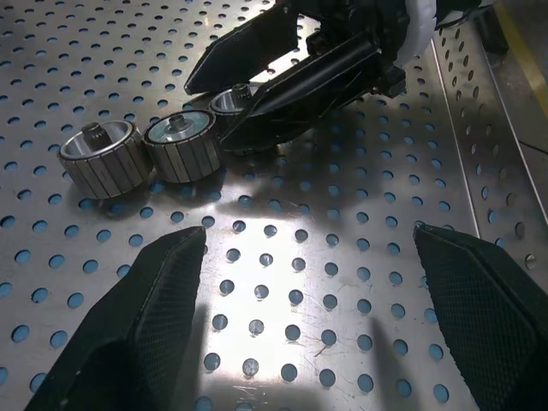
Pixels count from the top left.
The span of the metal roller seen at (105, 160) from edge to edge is 3.5 cm.
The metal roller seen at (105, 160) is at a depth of 14.2 cm.
